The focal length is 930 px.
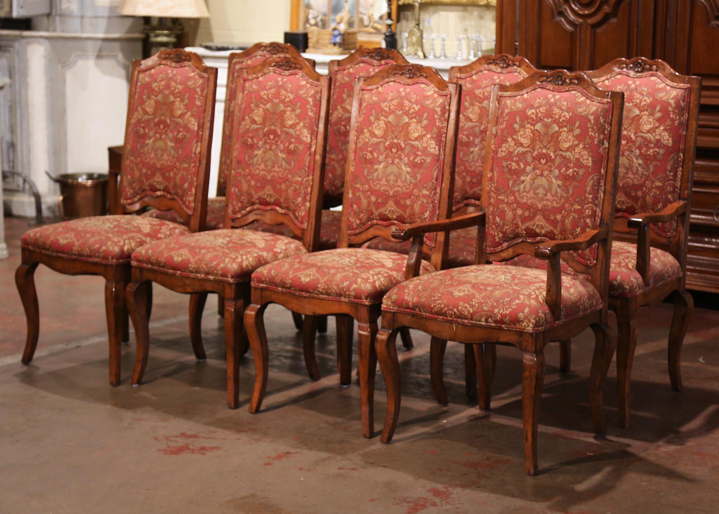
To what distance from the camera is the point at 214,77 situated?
371 centimetres

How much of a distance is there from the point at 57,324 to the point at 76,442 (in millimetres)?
1443

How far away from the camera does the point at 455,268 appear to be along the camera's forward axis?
3.15 meters

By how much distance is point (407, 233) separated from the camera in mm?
2953

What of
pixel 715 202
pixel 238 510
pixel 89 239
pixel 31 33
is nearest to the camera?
pixel 238 510

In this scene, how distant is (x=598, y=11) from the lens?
4668 millimetres

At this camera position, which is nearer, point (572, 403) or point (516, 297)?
point (516, 297)

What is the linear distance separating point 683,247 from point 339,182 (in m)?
1.42

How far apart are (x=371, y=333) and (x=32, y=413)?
3.95 feet

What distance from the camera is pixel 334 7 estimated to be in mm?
6094

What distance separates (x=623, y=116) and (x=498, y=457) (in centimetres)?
136

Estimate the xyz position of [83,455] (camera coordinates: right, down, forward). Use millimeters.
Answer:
(-838, 601, 2820)

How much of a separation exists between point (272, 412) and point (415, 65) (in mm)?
1321

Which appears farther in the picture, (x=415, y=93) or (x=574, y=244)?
(x=415, y=93)

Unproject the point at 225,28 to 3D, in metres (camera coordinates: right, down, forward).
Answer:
(-0.94, -1.60, 6.52)

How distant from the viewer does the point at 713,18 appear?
436 centimetres

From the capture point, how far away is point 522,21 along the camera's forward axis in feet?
16.1

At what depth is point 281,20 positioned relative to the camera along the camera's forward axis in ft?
20.8

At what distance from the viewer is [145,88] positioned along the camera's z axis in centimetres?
385

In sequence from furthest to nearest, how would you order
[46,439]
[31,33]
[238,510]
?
1. [31,33]
2. [46,439]
3. [238,510]

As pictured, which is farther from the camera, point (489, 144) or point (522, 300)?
point (489, 144)

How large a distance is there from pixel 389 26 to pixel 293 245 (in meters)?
2.65

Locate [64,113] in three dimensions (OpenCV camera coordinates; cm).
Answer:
(-211, -103, 664)
